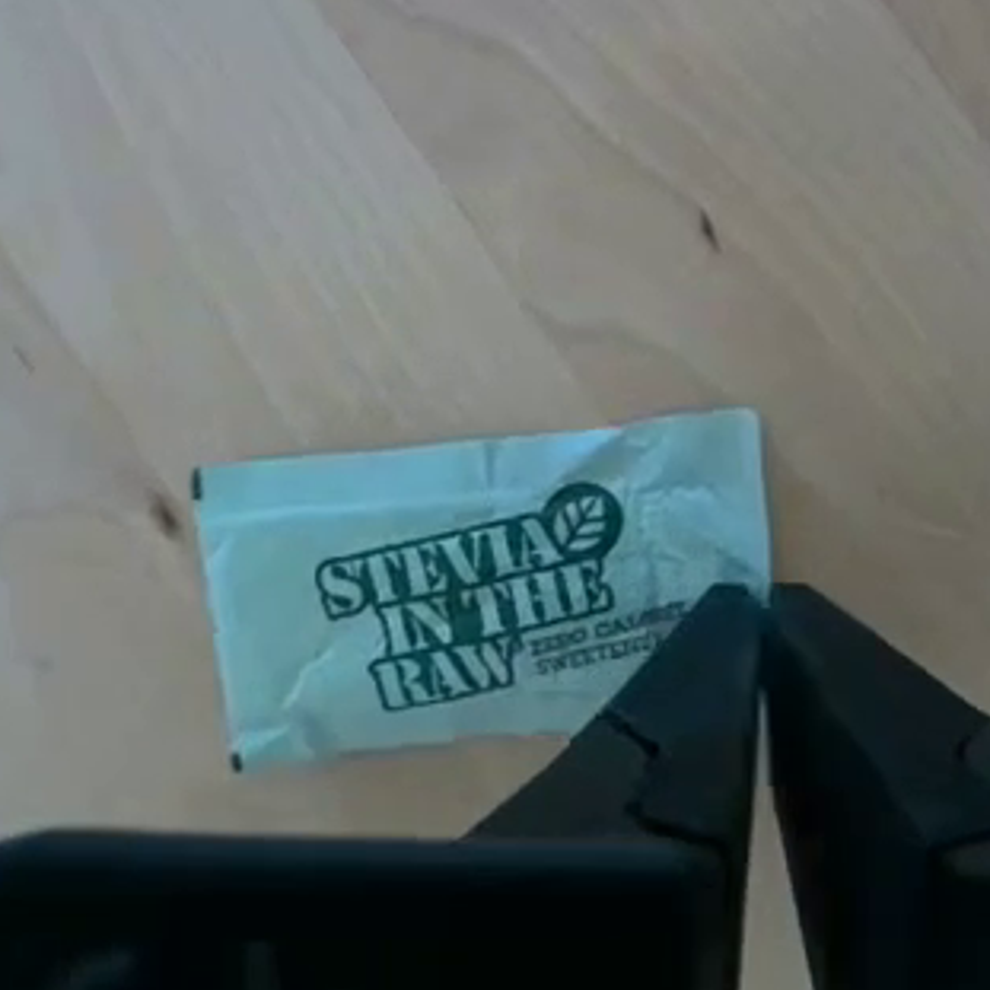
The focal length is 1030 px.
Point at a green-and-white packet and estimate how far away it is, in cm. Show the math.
Position in the image: (453, 584)
Edge pixels: (215, 618), (769, 557)
Span in pixels = sqrt((769 - 215)**2 + (618 - 557)**2) = 557 px
Actual span ~ 6.1 cm
Distance = focal length * actual span / span in pixels = 1030 * 6.1 / 557 = 11.3 cm
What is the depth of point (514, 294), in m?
0.113
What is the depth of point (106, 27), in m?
0.118
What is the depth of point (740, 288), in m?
0.109
